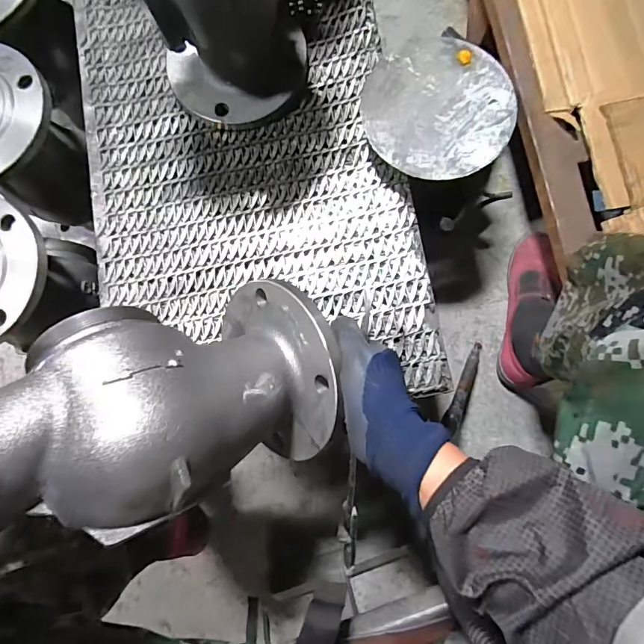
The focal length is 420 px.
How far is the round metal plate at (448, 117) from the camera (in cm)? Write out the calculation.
Edges: (359, 108), (517, 108)
Actual size ≈ 17.6 cm
Size in pixels = 517 - 359 = 158 px
Distance from the camera = focal length * actual size / size in pixels = 420 * 17.6 / 158 = 46.8 cm
